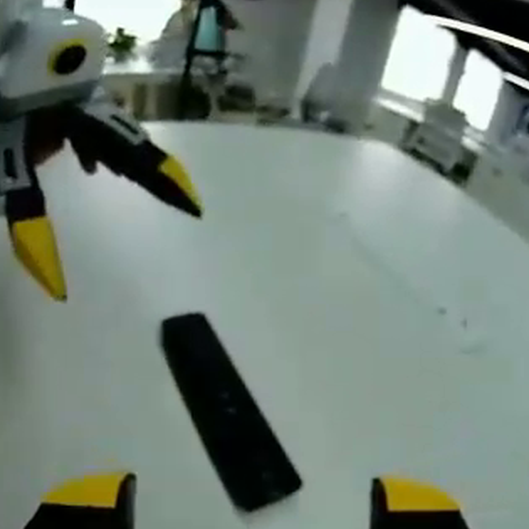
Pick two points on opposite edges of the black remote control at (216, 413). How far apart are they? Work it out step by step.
True span ~ 4.0 cm
Opposite edges: (196, 426), (249, 394)
Apparent span = sqrt((249 - 196)**2 + (426 - 394)**2) = 62 px
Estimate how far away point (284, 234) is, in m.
0.414
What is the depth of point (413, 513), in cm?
7.9
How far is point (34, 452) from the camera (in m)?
0.172
